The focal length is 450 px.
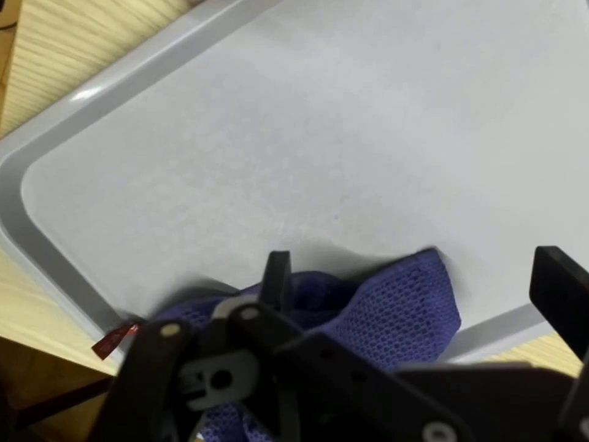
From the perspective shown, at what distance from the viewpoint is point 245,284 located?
1.107 feet

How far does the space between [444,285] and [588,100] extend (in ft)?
0.477

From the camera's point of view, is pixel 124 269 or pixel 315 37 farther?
pixel 124 269

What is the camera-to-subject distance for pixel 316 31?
0.256 meters

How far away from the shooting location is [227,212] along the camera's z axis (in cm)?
31.2

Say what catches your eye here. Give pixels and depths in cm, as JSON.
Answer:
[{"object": "small red tag", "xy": [115, 340], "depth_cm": 34.4}, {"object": "purple waffle-weave cloth", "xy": [404, 306], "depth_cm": 30.7}]

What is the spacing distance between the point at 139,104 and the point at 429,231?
207mm

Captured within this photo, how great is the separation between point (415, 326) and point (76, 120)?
25.6 centimetres

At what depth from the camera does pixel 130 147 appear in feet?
0.977

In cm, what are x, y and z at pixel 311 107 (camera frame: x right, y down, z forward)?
(1.1, -7.0, 27.5)

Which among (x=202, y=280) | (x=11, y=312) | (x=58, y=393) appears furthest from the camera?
(x=58, y=393)

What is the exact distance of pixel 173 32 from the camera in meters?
0.248

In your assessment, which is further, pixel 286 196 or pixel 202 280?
pixel 202 280

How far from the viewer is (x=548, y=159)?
0.906 feet

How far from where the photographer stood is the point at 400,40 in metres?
0.254

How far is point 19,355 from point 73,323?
4.096 feet

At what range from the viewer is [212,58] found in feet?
0.880

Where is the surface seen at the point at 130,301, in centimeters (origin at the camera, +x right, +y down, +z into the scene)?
(-12.4, 6.1, 35.4)
